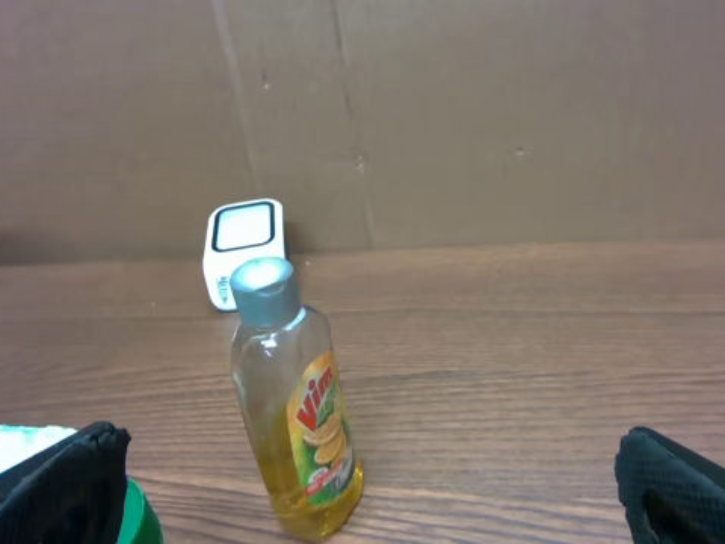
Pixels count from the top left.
Tell which is farther away: pixel <449, 451> or pixel <186, 274>.
pixel <186, 274>
is pixel <695, 114> more distant from the lens than pixel <106, 132>
Write 1 for yes and 0 for no.
0
camera-to-pixel <221, 301> minus camera-to-pixel <136, 461> in centimeters? No need to be exact.
around 18 cm
Estimate how far from the lens pixel <517, 361> is. Report lengths in centimeters. No need to be exact.
around 40 cm
How far would I have to move to get from pixel <106, 132> to pixel <221, 301> in a straight line in centimeters? No need to be exact.
around 33 cm
